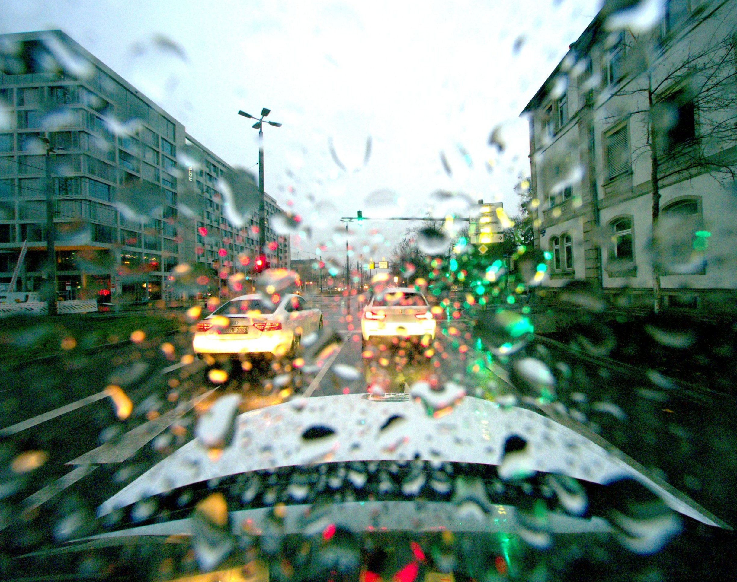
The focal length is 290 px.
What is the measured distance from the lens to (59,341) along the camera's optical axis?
9.16m

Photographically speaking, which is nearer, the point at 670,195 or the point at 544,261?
the point at 670,195

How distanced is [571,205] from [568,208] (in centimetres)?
25

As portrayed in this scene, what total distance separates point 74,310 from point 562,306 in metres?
33.5

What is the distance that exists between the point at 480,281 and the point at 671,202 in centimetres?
6565

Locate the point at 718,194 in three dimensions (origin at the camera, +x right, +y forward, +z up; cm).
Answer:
(1003, 786, 273)

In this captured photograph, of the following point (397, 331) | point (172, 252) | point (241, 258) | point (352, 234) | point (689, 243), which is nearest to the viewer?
point (397, 331)

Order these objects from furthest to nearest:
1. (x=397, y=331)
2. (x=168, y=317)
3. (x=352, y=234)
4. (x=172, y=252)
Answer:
(x=352, y=234) → (x=172, y=252) → (x=168, y=317) → (x=397, y=331)

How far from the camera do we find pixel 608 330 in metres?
6.01

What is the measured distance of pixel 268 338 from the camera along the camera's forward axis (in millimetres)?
5364

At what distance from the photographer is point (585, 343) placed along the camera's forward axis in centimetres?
654

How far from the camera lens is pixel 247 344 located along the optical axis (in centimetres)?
531

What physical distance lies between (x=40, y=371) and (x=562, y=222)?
1964 centimetres

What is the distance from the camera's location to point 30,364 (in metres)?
6.22

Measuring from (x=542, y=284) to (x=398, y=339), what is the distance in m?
14.8

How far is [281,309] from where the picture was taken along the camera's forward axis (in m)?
5.99

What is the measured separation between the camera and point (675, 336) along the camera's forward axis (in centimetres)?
489

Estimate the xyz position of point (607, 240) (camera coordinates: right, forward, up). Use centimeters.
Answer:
(1040, 1218, 218)

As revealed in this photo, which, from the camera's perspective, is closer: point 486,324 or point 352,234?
point 486,324

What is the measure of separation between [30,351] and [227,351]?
6.47m

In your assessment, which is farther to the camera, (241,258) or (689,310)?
(241,258)

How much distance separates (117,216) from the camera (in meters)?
46.1

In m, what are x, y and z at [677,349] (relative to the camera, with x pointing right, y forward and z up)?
(5.26, 4.78, -0.99)
